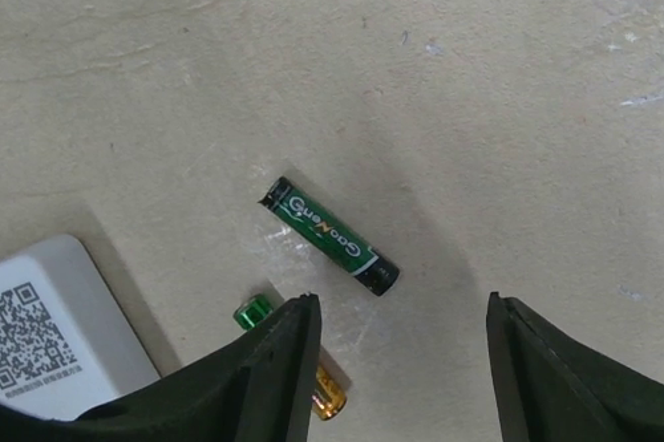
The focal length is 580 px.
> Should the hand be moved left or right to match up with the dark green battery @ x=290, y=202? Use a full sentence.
With respect to the fingers, the dark green battery @ x=290, y=202 is located on the left.
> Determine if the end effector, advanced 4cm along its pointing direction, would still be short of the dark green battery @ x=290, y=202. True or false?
false
